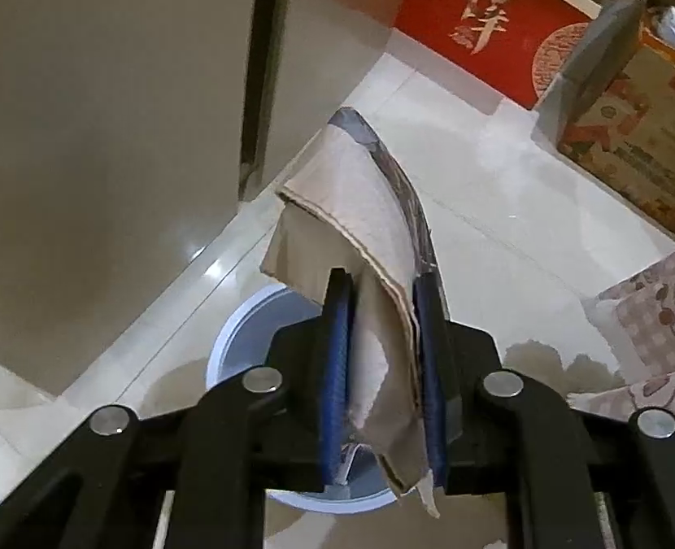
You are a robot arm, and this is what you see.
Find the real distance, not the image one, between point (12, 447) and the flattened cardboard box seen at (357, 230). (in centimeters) 72.4 centimeters
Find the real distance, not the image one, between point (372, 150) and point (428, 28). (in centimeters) 105.5 centimeters
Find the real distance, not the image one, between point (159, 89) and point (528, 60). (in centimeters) 85.1 centimeters
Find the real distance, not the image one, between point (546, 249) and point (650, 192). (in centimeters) 31.4 centimeters
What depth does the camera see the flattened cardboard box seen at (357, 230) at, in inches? 4.1 inches
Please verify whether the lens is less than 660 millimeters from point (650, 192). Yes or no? no
